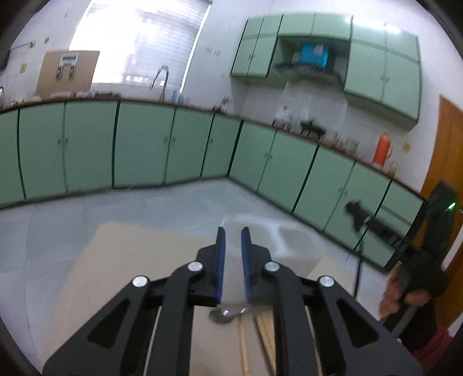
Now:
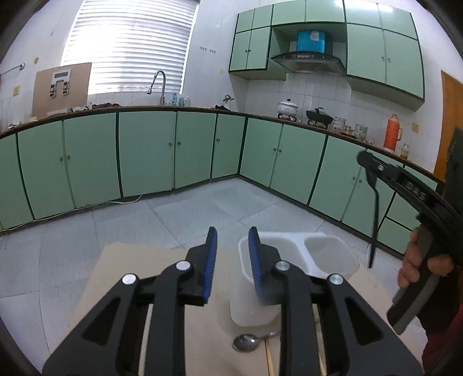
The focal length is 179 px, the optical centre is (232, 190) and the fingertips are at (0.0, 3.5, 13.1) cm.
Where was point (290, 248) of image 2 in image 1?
[265, 235]
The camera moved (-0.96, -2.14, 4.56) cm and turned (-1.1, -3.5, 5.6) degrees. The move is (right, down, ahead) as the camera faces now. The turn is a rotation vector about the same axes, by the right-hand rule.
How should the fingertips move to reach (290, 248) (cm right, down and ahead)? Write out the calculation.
In image 1: (265, 235)
Lens distortion: too large to triangulate
Estimated depth ≈ 19.3 cm
Right of the camera ≈ 6.8 cm
Down from the camera ≈ 6.9 cm
From the fingertips = (right, down, depth) - fingertips = (6.8, 6.9, 19.3) - (0.0, 3.5, 13.1) = (6.8, 3.4, 6.2) cm
Between the fingers? no
